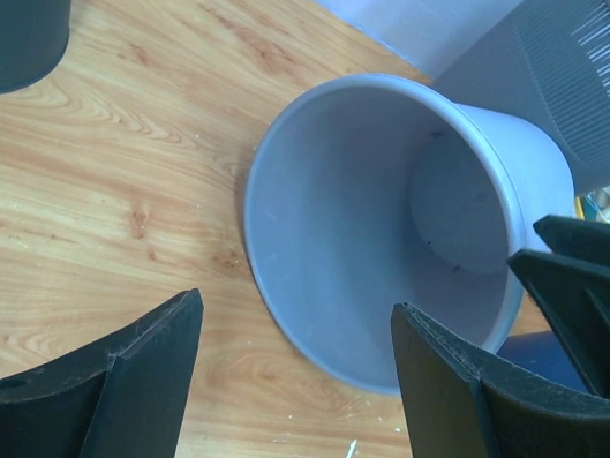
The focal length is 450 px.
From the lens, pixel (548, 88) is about 0.468 metres away.
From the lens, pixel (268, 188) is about 0.391 metres away.
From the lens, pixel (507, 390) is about 0.075 metres away.
